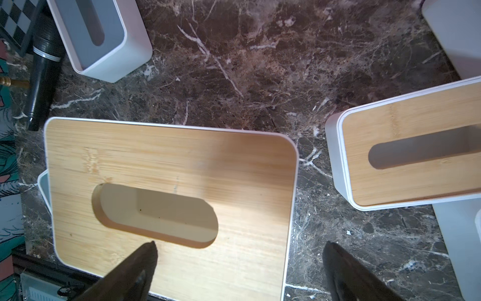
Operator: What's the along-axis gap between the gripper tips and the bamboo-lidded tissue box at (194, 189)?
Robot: 1.4 in
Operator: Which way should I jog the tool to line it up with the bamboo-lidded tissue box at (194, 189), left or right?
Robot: left
